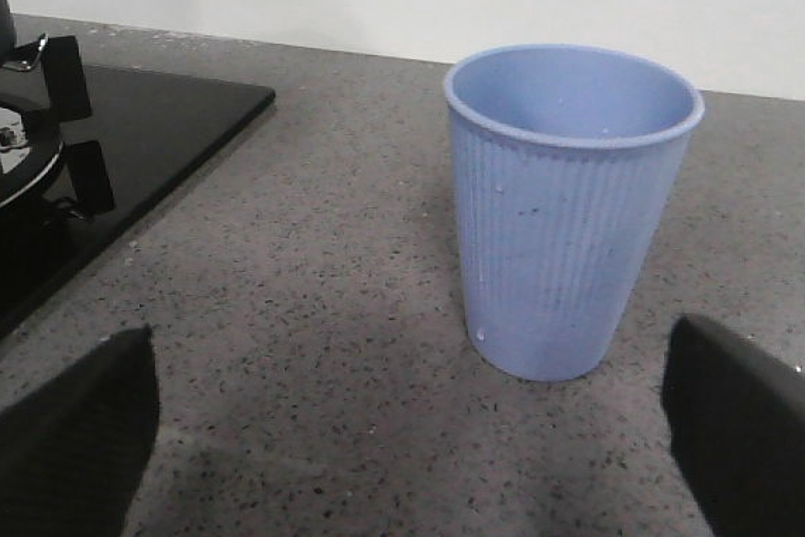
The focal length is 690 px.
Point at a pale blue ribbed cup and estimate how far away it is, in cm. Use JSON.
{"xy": [570, 206], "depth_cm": 19.7}
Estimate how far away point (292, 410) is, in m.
0.24
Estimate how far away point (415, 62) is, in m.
0.53
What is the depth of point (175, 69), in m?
0.51
